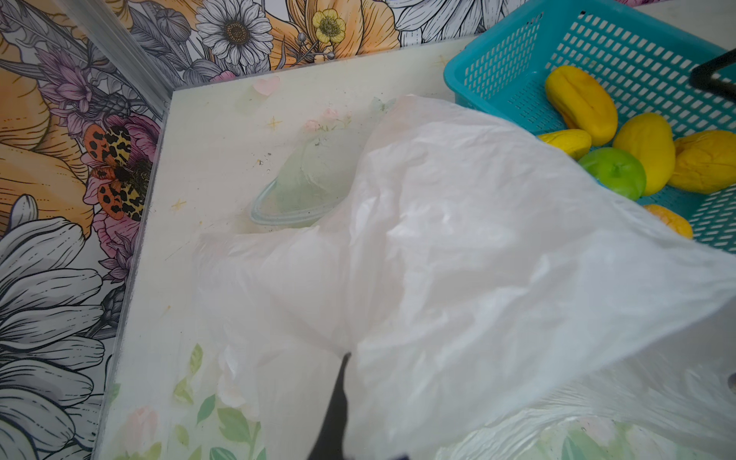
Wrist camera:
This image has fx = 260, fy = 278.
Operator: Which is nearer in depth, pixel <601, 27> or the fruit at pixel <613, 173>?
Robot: The fruit at pixel <613, 173>
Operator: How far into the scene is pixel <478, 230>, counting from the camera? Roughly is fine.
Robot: 0.07 metres
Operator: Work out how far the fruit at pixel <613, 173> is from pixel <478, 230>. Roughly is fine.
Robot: 0.35 metres
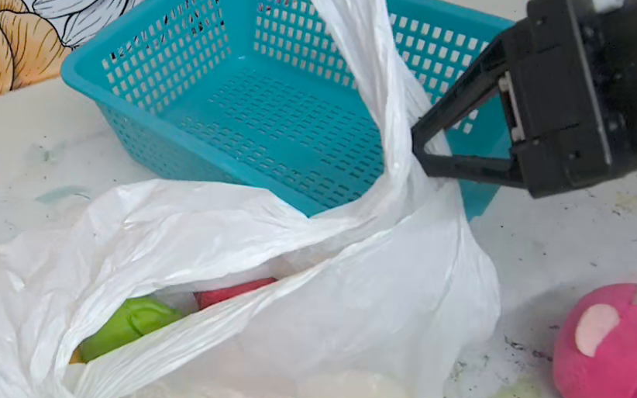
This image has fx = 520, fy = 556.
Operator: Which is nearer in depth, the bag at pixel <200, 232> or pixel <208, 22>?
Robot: The bag at pixel <200, 232>
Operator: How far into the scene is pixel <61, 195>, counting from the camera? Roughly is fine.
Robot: 0.47 metres
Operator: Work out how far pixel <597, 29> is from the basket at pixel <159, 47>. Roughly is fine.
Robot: 0.40 metres
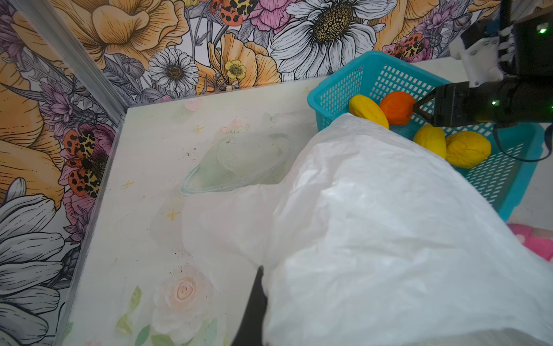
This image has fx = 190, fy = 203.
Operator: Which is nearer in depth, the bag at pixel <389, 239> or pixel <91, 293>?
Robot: The bag at pixel <389, 239>
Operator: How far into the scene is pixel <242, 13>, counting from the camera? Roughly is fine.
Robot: 0.47 metres
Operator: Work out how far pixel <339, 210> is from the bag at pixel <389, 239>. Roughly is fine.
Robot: 0.02 metres
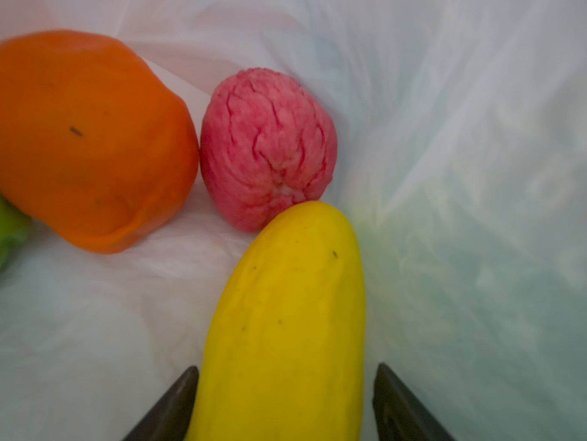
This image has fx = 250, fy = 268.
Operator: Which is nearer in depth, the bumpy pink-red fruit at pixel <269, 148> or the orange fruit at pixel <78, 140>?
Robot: The orange fruit
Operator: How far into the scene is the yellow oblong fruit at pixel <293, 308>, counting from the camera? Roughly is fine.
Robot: 0.07 metres
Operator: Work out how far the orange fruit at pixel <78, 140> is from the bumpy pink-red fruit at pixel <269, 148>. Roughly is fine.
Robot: 0.06 metres
